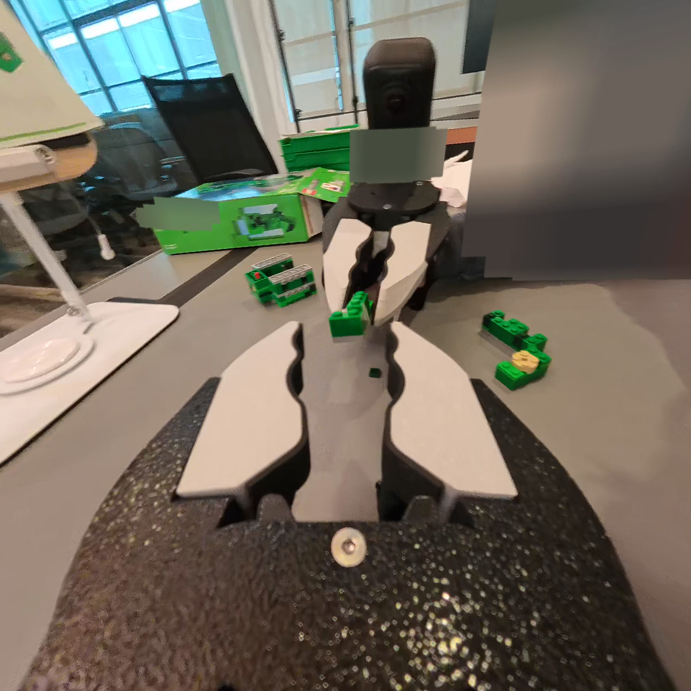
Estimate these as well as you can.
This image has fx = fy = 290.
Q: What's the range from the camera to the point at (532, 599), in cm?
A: about 4.4 centimeters
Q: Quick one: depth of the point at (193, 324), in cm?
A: about 32.7 centimeters
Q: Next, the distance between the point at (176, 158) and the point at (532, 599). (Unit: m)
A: about 4.074 meters
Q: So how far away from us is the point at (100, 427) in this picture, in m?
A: about 0.224 meters
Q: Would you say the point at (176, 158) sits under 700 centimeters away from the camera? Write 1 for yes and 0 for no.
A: 1
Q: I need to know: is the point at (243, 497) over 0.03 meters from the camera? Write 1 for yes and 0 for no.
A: 1
